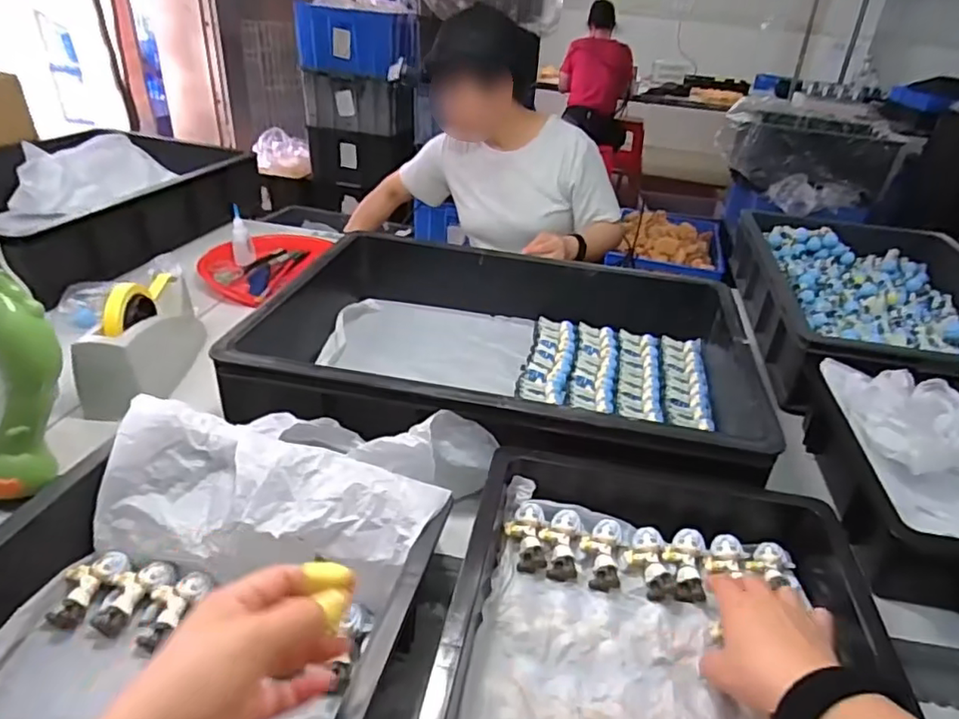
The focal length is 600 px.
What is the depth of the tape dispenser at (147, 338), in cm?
75.3
